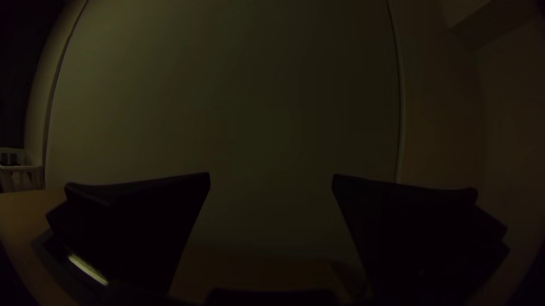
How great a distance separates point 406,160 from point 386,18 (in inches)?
25.63

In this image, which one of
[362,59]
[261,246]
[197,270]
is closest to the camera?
[197,270]

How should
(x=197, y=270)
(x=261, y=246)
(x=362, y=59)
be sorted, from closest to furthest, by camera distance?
1. (x=197, y=270)
2. (x=261, y=246)
3. (x=362, y=59)

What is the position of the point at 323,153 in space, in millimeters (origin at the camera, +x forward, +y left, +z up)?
(623, -172, -79)

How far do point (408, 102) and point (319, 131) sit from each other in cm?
41.9

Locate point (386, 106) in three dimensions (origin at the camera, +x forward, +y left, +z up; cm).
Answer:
(65.6, -44.5, 8.9)

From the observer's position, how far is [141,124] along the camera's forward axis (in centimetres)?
58.6

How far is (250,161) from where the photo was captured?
60.3 centimetres

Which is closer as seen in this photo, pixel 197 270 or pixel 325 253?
pixel 197 270

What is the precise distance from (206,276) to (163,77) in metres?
0.65

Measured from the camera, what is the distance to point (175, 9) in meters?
0.64

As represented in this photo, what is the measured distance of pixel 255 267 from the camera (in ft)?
1.51

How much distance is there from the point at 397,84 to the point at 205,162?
787 mm

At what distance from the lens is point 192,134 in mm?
598

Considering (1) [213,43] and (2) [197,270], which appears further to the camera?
(1) [213,43]

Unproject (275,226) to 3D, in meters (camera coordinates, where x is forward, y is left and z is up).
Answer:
(0.583, -0.012, -0.320)

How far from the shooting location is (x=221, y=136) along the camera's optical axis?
60.4cm

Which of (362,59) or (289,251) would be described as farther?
(362,59)

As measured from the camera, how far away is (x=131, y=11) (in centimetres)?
62.6

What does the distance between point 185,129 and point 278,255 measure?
1.745ft

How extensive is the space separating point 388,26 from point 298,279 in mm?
1040

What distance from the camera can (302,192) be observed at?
60.4cm

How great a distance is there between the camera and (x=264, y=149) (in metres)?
0.61
